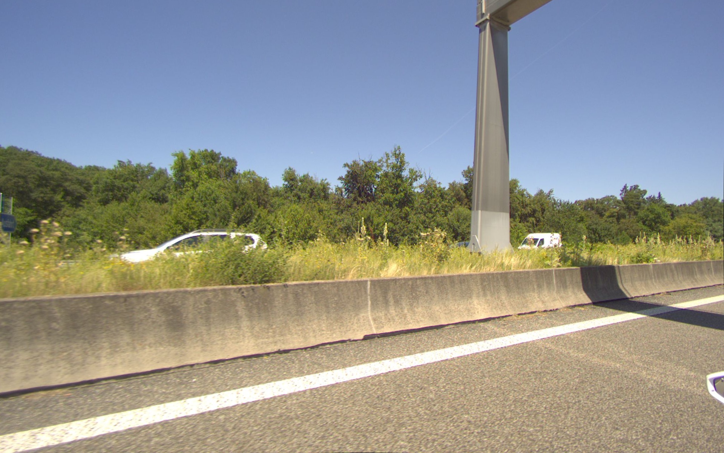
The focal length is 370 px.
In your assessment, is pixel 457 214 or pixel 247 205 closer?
pixel 247 205

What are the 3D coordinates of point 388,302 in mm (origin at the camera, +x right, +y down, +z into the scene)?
(357, 1041, 5502)

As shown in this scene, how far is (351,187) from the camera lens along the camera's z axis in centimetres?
6286

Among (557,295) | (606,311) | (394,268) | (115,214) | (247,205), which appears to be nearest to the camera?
(394,268)

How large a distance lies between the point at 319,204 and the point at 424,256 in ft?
142

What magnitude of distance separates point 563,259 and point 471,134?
12.0ft

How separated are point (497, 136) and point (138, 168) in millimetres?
71414

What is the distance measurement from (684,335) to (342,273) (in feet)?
17.0

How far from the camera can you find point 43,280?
12.4 feet

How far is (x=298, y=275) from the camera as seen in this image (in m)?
5.03

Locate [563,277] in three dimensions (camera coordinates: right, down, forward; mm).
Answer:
(4192, 979, 7843)

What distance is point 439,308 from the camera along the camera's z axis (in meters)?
5.94

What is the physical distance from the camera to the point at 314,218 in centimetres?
4749

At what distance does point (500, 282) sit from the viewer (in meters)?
6.82

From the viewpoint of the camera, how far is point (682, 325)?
243 inches

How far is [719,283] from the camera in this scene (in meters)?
11.7

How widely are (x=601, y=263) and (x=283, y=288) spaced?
778 cm

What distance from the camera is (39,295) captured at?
3.48 meters

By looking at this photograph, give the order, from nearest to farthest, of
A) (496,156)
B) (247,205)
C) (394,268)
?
(394,268) < (496,156) < (247,205)

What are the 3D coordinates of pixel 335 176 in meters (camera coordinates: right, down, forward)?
(-4.96, -8.55, 62.74)

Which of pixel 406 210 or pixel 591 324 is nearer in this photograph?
pixel 591 324

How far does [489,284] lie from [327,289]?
320 cm

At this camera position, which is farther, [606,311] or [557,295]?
[557,295]
